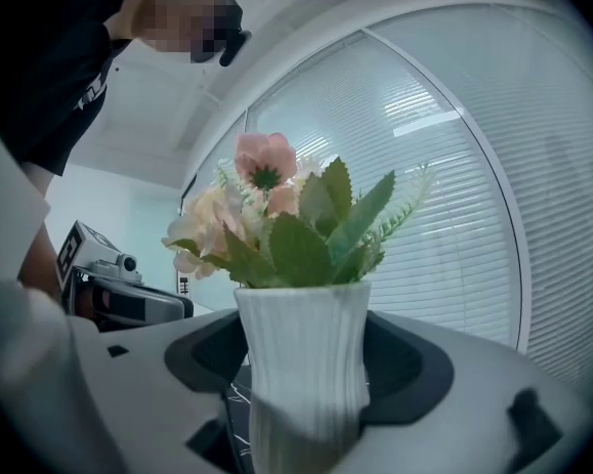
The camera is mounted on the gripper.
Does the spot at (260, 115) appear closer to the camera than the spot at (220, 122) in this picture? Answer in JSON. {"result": true}
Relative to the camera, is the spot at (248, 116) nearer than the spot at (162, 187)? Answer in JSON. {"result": true}
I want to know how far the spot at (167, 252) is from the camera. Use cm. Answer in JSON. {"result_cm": 204}
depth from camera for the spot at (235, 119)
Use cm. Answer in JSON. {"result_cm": 122}
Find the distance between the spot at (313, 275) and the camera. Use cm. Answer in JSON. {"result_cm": 6}
